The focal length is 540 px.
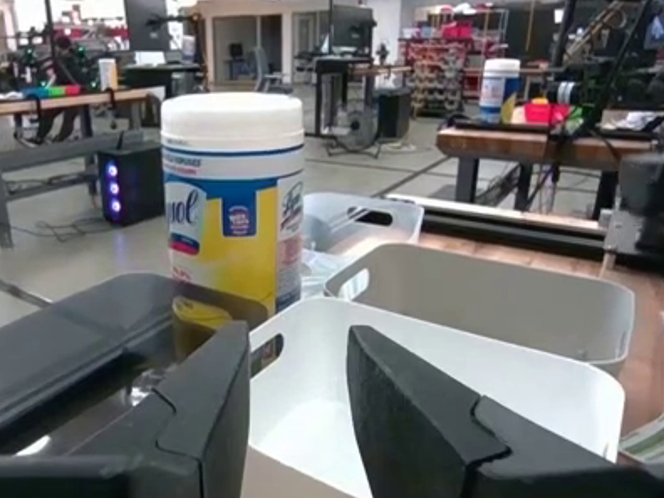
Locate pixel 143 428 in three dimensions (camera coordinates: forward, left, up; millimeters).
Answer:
(62, 22, -21)

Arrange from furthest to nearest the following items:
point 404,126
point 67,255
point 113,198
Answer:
1. point 404,126
2. point 113,198
3. point 67,255

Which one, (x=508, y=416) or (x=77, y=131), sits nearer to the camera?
(x=508, y=416)

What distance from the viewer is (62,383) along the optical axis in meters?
0.363

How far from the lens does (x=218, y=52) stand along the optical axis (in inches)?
205.86

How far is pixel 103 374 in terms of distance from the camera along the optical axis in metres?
0.396

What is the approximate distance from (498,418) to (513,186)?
290.5 cm

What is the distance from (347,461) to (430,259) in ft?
0.696

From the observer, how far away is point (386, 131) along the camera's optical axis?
5.652 metres

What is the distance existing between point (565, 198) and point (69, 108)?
2.846m

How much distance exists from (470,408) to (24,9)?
584.1 centimetres

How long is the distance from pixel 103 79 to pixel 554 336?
3488 mm

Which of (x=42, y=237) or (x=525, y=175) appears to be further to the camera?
(x=42, y=237)

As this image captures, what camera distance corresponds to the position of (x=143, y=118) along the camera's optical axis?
12.796 ft

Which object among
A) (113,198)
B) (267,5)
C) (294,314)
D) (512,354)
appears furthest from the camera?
(267,5)

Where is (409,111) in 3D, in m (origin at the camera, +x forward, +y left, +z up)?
(5.610, -0.755, 1.367)

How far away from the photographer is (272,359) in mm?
358

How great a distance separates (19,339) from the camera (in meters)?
0.326

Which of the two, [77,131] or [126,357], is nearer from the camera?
[126,357]

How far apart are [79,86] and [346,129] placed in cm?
307.9

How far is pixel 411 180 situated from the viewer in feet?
14.545

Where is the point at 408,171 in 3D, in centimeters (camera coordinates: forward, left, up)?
(482.4, -63.6, 66.0)

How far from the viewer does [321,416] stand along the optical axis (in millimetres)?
387
